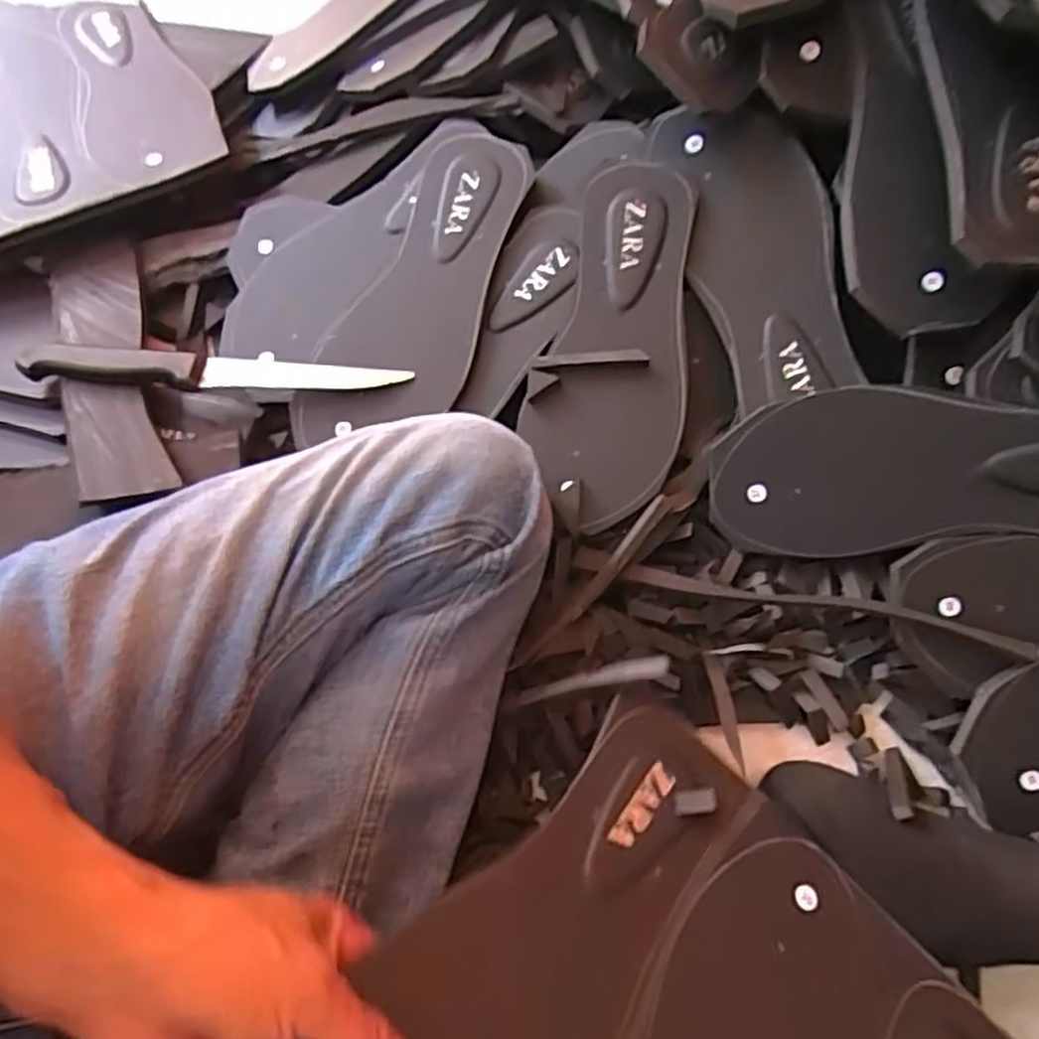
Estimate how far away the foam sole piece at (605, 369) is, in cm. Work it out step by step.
Endpoints: (672, 168), (581, 533)
Physical span ≈ 24.4 cm
Apparent span = √((672 − 581)² + (533 − 168)²) = 376 px
Focal length ≈ 760 px
Depth = focal length × physical span ÷ apparent span = 760 × 24.4 ÷ 376 = 49.3 cm
